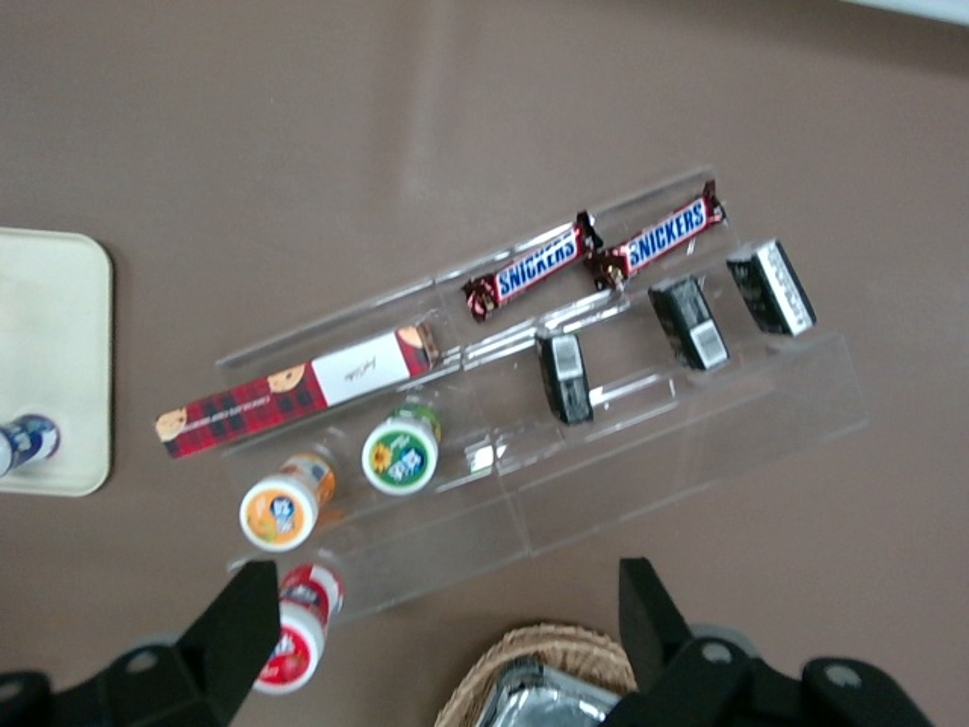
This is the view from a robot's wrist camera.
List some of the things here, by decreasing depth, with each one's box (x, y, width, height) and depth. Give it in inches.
1. clear plastic tray: [218, 170, 648, 452]; 23.7 in
2. woven basket: [435, 624, 201, 103]; 23.7 in
3. white plastic tray: [0, 227, 112, 270]; 22.9 in
4. blue white can: [0, 413, 61, 63]; 22.1 in
5. small chocolate bar: [586, 180, 139, 109]; 21.4 in
6. small chocolate bar: [462, 221, 125, 102]; 21.1 in
7. small chocolate bar: [154, 323, 285, 136]; 19.0 in
8. small chocolate bar: [537, 335, 57, 91]; 17.8 in
9. small chocolate bar: [648, 276, 82, 95]; 17.7 in
10. small chocolate bar: [727, 239, 89, 97]; 17.6 in

